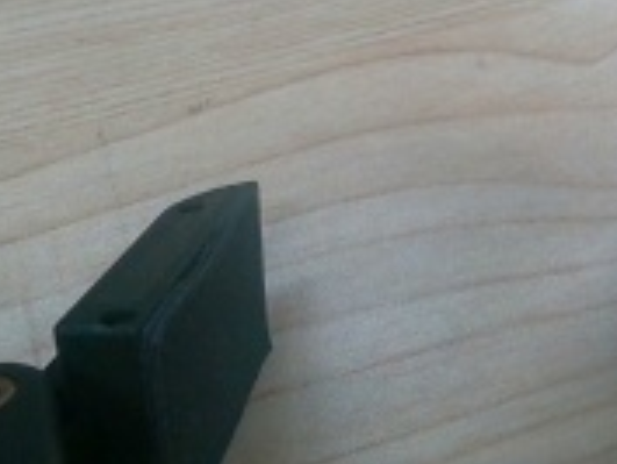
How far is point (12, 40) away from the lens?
138 millimetres

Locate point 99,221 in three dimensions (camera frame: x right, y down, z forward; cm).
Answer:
(-3.0, -0.2, 11.9)

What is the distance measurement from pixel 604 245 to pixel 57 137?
87 mm

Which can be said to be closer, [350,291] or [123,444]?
[123,444]

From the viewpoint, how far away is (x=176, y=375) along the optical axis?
6.8 cm

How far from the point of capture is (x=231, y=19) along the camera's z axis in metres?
0.135

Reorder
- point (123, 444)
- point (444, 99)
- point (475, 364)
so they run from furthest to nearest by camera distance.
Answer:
point (444, 99) → point (475, 364) → point (123, 444)

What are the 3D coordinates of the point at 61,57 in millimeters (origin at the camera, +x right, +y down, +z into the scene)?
(-41, -30, 135)

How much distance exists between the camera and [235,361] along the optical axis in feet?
0.270

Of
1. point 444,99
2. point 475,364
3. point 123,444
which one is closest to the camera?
point 123,444

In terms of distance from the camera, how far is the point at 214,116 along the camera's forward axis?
125 mm

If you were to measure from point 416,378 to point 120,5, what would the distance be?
8.5 cm

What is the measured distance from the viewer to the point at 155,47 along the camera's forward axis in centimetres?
13.4

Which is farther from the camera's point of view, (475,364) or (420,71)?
(420,71)

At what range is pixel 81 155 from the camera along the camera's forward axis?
0.409ft

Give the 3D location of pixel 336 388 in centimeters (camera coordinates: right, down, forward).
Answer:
(0.4, 2.1, 10.2)

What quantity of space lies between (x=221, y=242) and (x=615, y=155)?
0.067 metres

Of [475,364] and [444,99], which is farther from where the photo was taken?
[444,99]

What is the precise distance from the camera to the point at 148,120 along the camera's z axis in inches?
4.97

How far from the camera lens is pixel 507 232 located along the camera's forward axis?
10.9 cm

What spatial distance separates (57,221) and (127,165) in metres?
0.013

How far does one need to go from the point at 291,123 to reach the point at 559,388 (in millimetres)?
58

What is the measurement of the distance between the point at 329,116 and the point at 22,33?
0.057m
